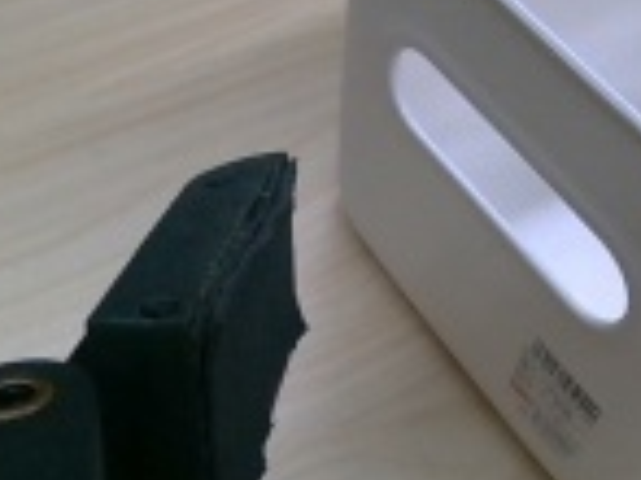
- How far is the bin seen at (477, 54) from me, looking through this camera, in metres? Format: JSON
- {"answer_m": 0.201}
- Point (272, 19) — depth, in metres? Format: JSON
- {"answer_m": 0.386}
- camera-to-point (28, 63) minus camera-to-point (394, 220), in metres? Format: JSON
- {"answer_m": 0.083}
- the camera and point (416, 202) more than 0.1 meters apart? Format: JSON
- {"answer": true}
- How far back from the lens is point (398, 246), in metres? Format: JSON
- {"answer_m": 0.288}
